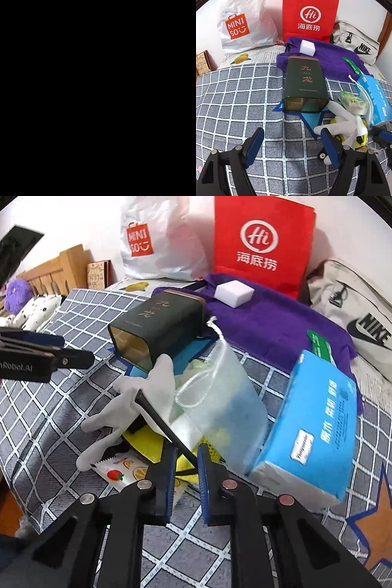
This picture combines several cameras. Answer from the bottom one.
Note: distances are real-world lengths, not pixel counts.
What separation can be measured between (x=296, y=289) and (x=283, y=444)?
1.294 feet

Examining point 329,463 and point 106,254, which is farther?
point 106,254

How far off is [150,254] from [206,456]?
47.6 centimetres

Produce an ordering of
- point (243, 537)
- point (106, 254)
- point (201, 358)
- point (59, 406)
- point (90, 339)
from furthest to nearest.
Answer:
point (106, 254), point (90, 339), point (201, 358), point (59, 406), point (243, 537)

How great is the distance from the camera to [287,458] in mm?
121

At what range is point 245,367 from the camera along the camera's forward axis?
0.824 ft

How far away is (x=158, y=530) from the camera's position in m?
0.132

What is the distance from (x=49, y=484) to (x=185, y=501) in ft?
0.504

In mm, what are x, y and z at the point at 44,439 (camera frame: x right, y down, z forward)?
(-189, 57, 169)

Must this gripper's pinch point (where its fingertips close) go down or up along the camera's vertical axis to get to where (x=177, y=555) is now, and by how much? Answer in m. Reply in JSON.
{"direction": "down", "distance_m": 0.104}

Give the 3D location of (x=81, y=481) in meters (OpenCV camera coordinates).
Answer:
(-0.120, 0.092, 0.152)

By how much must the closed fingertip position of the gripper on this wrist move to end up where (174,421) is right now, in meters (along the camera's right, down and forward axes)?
(-0.013, -0.018, 0.027)

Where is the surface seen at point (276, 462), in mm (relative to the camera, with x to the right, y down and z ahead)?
(60, 51, 120)

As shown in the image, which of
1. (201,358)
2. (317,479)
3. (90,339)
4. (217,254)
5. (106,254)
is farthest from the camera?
(106,254)

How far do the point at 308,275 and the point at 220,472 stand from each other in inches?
20.72

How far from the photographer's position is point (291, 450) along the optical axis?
0.124 m

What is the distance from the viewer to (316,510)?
128 mm

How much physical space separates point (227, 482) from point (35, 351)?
144mm

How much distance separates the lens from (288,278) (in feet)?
1.085

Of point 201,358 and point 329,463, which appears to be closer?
point 329,463

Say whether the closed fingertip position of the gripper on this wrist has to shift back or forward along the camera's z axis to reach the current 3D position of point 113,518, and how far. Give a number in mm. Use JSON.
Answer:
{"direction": "back", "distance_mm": 76}

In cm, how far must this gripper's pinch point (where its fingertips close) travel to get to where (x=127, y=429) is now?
6.8

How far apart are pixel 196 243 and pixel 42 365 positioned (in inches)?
18.26

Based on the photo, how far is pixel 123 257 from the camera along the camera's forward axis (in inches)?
16.20

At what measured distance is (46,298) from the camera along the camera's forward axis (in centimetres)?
88.9

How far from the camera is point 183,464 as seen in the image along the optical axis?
0.148 metres

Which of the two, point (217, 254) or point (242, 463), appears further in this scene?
point (217, 254)
